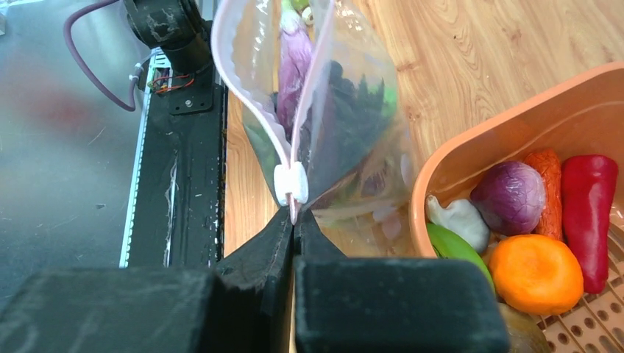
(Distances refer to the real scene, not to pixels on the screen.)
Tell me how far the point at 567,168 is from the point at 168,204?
48.3 cm

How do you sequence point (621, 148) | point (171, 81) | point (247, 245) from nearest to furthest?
1. point (247, 245)
2. point (621, 148)
3. point (171, 81)

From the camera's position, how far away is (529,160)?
1.144 ft

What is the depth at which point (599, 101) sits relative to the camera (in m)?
0.287

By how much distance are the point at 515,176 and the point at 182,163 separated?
410 millimetres

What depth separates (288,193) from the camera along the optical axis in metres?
0.124

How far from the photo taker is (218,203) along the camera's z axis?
42.9 centimetres

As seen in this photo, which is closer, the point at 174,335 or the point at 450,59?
the point at 174,335

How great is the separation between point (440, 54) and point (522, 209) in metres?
0.298

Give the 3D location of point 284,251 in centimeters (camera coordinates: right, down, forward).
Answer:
(-0.7, 2.2, 9.1)

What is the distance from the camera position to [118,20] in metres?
0.607

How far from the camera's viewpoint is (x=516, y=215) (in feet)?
0.971

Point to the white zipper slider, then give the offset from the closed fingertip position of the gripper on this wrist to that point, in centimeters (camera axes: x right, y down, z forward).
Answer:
(290,181), offset (-0.1, -1.5, -2.4)

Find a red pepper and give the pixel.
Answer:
(587, 212)

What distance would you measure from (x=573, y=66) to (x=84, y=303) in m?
0.615

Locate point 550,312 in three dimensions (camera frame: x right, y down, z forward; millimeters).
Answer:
(208, 119, 270)

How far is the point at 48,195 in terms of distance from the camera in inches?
17.96

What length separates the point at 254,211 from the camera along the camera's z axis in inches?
16.39

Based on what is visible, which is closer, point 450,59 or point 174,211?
point 174,211
